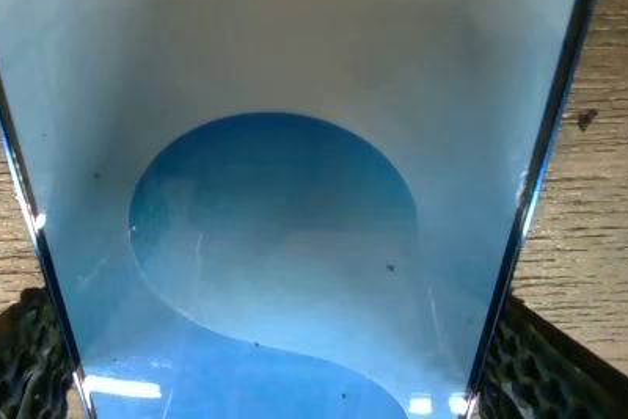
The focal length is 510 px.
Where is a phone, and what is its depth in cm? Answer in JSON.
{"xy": [277, 47], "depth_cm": 6.1}
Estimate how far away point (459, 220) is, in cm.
7.3
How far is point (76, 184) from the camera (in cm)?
7.1
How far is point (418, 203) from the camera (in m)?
0.072
